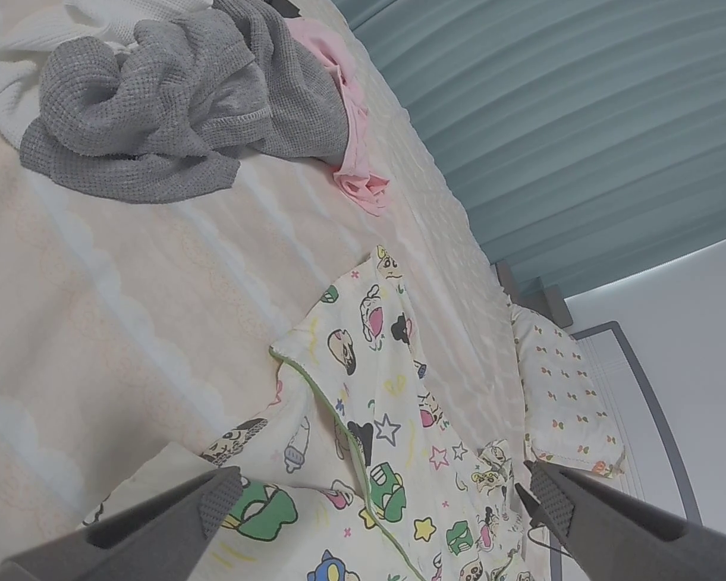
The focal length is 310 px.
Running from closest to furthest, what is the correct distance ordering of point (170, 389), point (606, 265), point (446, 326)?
1. point (170, 389)
2. point (446, 326)
3. point (606, 265)

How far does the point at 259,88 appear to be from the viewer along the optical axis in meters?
0.216

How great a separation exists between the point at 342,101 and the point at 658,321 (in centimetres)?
154.3

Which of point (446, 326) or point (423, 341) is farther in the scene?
point (446, 326)

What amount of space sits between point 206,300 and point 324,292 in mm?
109

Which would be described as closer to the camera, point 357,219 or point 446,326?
point 357,219

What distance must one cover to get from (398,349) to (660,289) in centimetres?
163.7

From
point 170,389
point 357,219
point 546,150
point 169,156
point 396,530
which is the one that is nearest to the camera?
point 170,389

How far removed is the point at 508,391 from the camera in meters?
0.702

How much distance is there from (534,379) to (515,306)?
394 mm

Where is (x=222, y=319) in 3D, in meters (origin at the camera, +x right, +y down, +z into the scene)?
(-0.086, 0.017, 0.180)

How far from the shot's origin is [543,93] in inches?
41.01

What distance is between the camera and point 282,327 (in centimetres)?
21.1

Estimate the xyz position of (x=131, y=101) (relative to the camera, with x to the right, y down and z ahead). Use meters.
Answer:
(-0.116, -0.096, 0.122)

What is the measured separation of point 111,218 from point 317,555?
238 millimetres

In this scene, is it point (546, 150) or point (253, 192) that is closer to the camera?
point (253, 192)

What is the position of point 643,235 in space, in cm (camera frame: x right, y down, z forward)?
(143.0, -32.0, 121.3)

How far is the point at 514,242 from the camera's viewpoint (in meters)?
1.486

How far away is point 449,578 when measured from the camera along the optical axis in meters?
0.240

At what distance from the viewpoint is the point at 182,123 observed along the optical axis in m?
0.162

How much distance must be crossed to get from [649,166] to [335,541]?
1765mm

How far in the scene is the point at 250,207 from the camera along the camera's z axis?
0.786 feet

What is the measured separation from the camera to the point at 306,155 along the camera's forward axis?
0.318m
